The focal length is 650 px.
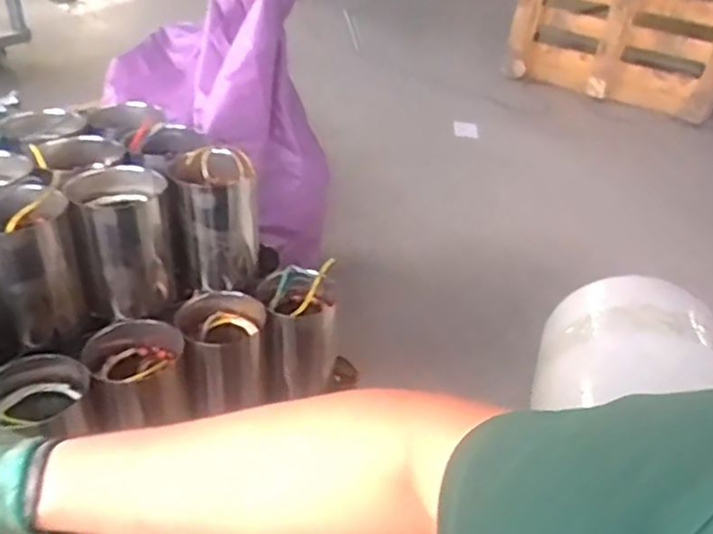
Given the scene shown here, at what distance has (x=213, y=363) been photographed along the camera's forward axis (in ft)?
2.263

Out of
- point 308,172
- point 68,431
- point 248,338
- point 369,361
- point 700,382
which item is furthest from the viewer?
point 369,361

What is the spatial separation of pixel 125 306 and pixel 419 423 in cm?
38.3

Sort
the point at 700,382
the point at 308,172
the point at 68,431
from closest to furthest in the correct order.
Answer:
the point at 68,431 < the point at 700,382 < the point at 308,172

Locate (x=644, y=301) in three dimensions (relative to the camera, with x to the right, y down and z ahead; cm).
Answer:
(48.5, 5.8, 107.1)

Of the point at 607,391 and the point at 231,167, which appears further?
the point at 607,391

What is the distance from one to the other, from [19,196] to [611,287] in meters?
0.902

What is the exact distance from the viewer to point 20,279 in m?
0.607

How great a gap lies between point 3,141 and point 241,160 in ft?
0.869

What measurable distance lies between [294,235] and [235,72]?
0.335 metres

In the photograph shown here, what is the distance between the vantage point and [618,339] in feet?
3.348

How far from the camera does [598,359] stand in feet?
3.533

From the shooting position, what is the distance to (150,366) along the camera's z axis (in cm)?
65.9

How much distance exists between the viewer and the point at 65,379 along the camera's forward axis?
2.087 feet

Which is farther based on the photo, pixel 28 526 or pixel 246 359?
pixel 246 359

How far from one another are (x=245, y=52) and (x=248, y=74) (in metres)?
0.034

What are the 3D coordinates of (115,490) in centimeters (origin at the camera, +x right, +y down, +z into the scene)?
(-15.4, 14.3, 42.4)

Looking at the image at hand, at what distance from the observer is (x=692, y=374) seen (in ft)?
3.294

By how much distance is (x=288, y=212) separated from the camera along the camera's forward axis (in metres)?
1.218

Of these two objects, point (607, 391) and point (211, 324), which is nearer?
point (211, 324)

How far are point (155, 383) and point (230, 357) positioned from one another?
0.084m

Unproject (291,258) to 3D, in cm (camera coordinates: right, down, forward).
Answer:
(-12.4, -1.6, 124.6)

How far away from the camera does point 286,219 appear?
121.8 cm
